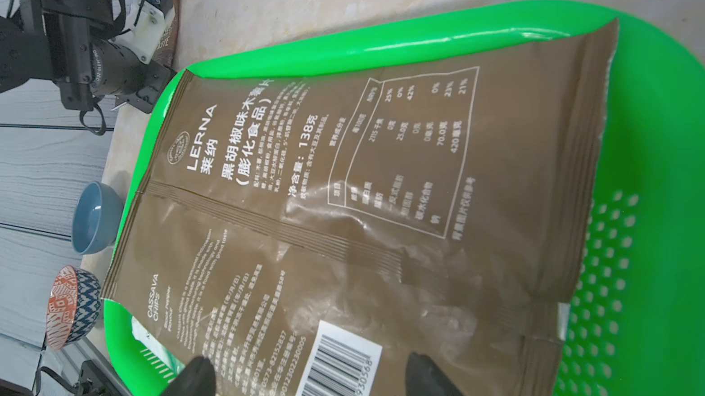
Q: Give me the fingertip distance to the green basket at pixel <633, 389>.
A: Around 10.2 cm to the green basket at pixel <633, 389>.
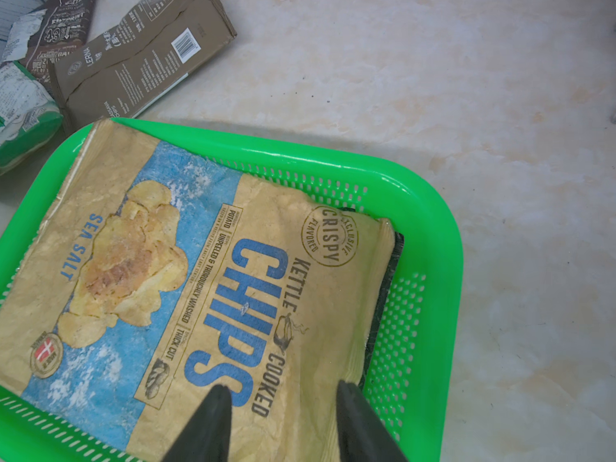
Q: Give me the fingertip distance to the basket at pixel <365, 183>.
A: Around 15.8 cm to the basket at pixel <365, 183>.
